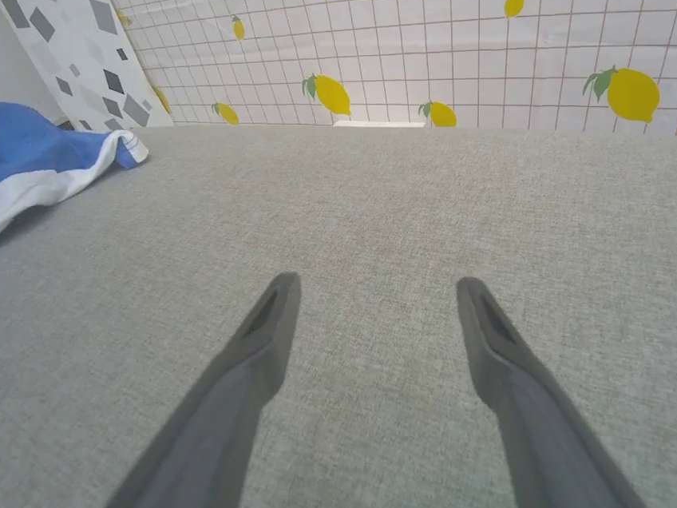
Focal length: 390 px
The surface at (521, 91) is less than 120 centimetres from camera, true?
Options: Yes | No
Yes
Okay, the surface at (338, 419) versus the surface at (229, 78): which one's closer to the camera?
Options: the surface at (229, 78) | the surface at (338, 419)
the surface at (338, 419)
Let me check the distance from the surface at (229, 78) to the surface at (549, 395).
Options: 21 centimetres | 109 centimetres | 63 centimetres | 36 centimetres
109 centimetres
Which is farther out, the surface at (21, 22) or the surface at (641, 458)?
Options: the surface at (21, 22) | the surface at (641, 458)
the surface at (21, 22)
